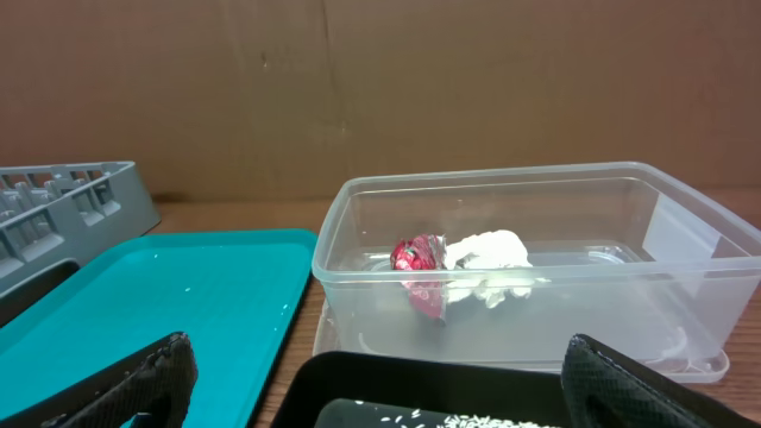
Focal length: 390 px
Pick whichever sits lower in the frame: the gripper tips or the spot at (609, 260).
The gripper tips are lower in the frame.

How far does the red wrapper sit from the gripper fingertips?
Estimated at 304 millimetres.

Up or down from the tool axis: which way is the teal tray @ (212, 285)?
Move the gripper down.

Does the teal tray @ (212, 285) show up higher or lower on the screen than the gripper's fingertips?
The teal tray @ (212, 285) is higher in the 2D image.

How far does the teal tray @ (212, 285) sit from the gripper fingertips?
Estimated at 402 millimetres.

